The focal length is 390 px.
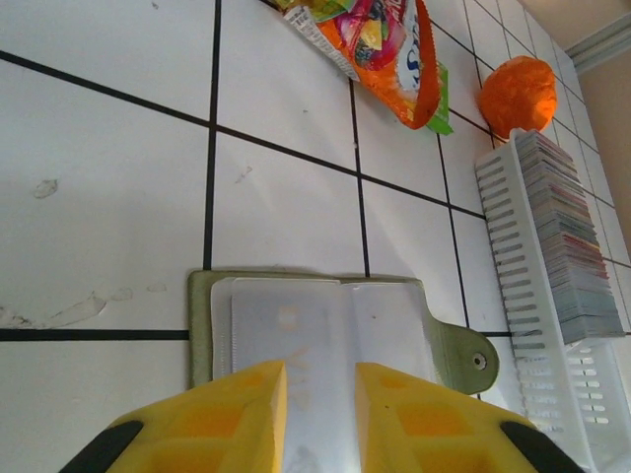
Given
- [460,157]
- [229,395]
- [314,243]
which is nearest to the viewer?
[229,395]

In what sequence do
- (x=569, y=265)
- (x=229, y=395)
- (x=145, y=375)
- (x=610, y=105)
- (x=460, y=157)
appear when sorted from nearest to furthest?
(x=229, y=395), (x=145, y=375), (x=569, y=265), (x=460, y=157), (x=610, y=105)

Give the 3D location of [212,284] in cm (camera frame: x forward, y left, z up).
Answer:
(16.5, 4.3, -1.9)

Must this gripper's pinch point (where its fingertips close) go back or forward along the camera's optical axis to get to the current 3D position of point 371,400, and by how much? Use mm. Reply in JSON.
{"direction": "back", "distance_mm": 23}

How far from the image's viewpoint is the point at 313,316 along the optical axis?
0.182 m

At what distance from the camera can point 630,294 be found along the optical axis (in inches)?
21.85

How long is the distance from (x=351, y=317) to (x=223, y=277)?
0.069m

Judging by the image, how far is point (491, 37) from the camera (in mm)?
472

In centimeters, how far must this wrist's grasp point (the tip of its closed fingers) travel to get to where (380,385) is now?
2.1

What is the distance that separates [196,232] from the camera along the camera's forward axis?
17.1cm

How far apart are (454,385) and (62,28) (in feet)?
0.898

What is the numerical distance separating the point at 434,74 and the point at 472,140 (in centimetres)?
11.2

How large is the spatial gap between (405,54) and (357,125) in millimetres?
53

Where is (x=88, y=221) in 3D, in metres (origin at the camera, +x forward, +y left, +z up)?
(0.145, 0.085, 0.007)

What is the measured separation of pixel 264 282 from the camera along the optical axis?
17.4cm

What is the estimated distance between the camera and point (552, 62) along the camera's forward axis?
24.60 inches

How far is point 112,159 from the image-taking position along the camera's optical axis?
157mm

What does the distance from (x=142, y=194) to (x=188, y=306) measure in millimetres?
50

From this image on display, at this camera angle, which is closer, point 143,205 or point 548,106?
point 143,205

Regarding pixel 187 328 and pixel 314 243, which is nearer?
pixel 187 328

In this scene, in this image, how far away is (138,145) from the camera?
0.540 feet

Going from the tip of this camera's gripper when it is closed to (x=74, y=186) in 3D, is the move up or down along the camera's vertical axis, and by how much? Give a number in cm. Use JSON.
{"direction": "up", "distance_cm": 5.4}

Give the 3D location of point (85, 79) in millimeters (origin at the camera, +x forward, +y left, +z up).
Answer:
(158, 93, 65)

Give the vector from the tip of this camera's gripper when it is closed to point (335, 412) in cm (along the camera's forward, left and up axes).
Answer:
(8.3, -0.9, -4.5)

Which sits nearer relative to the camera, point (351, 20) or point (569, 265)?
point (351, 20)

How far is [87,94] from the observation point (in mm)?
157

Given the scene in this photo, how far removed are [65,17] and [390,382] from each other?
0.187m
